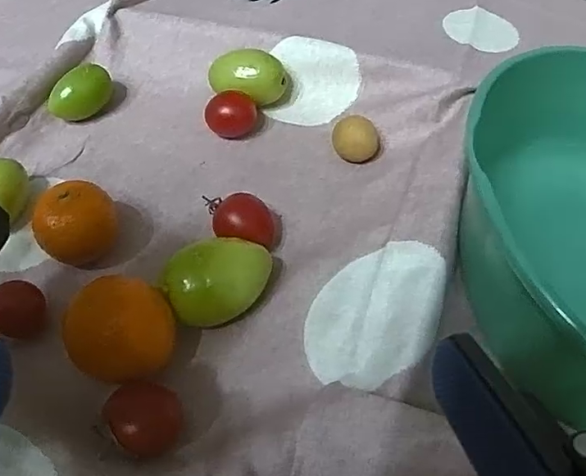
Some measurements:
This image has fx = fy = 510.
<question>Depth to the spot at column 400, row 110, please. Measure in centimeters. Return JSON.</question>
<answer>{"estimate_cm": 29.1}</answer>
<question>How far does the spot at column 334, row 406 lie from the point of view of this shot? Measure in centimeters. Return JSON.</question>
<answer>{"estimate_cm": 16.8}</answer>
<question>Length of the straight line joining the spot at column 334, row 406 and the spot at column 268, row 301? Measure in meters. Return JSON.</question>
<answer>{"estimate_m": 0.072}</answer>
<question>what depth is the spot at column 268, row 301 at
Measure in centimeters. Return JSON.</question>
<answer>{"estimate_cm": 22.8}</answer>
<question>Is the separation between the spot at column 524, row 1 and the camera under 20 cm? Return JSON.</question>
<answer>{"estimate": false}</answer>
